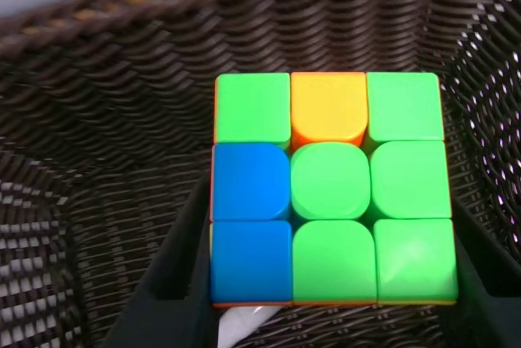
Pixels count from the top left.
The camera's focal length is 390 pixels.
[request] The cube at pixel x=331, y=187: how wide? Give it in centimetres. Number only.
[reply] 2.0
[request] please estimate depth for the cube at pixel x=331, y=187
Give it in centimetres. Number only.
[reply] 9.9
